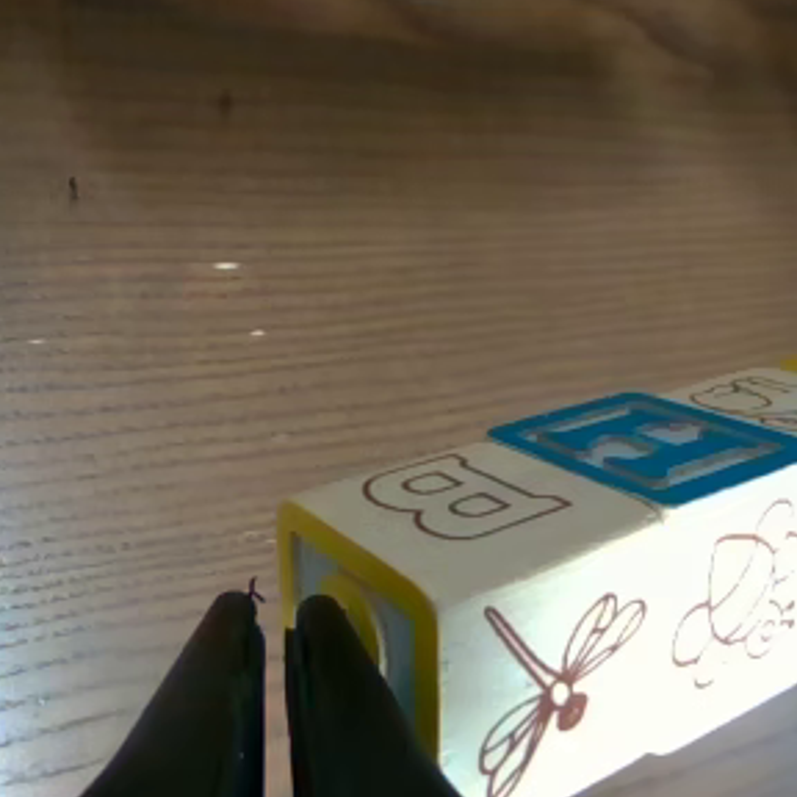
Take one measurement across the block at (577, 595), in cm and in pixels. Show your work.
True size ~ 4.2 cm
Opposite edges: (519, 421), (632, 760)
Size in the image = sqrt((632 - 519)**2 + (760 - 421)**2) = 357 px
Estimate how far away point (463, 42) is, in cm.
22.4
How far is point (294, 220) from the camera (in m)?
0.209
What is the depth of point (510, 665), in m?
0.087
